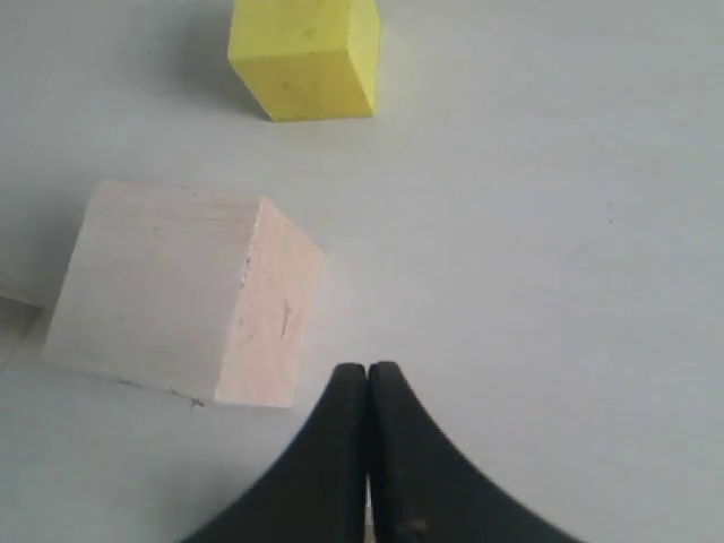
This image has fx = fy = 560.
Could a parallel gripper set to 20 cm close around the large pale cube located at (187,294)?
yes
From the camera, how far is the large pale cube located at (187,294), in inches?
8.5 in
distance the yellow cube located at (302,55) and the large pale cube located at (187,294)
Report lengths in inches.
4.9 in
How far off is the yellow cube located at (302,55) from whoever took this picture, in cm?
26.4 cm
